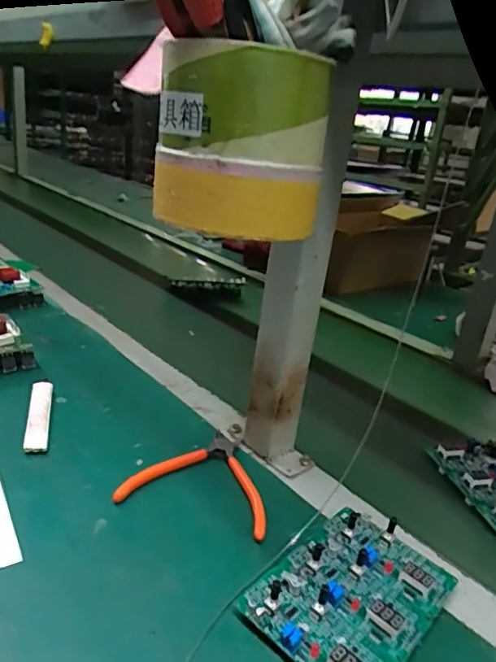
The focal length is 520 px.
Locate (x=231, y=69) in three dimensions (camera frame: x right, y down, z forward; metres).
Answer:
(-0.010, -0.164, 0.328)

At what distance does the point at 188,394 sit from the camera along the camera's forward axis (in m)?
0.630

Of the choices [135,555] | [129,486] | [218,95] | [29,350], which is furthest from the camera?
[29,350]

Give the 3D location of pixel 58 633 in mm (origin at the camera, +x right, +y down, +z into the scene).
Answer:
(-122, 195, 337)

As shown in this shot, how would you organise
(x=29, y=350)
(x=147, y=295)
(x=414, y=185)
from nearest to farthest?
(x=29, y=350), (x=147, y=295), (x=414, y=185)

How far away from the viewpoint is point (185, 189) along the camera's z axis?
1.133 ft

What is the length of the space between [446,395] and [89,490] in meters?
0.513

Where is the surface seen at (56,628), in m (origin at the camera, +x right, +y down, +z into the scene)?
(-0.125, 0.193, 0.340)

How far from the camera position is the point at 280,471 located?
0.515 m

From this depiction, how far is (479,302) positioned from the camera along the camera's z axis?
0.775 metres

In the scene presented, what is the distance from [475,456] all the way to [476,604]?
7.93 inches

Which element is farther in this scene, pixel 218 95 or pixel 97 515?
pixel 97 515

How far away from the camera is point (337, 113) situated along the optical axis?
393 mm

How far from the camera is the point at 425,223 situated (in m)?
1.078

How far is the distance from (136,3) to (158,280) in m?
0.471

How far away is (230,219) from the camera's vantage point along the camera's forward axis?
34.9 cm

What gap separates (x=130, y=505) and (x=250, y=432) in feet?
0.463

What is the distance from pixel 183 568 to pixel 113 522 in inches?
2.93

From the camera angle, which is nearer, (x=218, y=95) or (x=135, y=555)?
(x=218, y=95)

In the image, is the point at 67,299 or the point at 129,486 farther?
the point at 67,299

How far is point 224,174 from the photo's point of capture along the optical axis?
0.335 m

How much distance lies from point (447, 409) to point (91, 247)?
79.3cm

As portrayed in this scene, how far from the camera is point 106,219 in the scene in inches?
59.46
